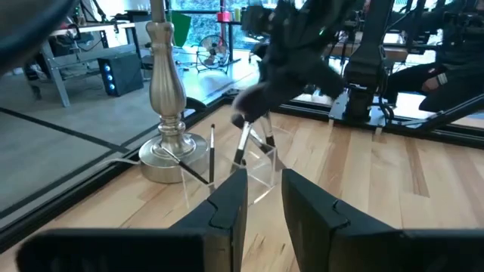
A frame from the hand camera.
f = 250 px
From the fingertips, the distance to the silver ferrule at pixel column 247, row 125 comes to 27.8cm.
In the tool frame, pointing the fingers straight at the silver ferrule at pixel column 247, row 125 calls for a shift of 0.5cm to the left and 5.6cm down.
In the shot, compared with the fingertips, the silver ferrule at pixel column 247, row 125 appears higher.
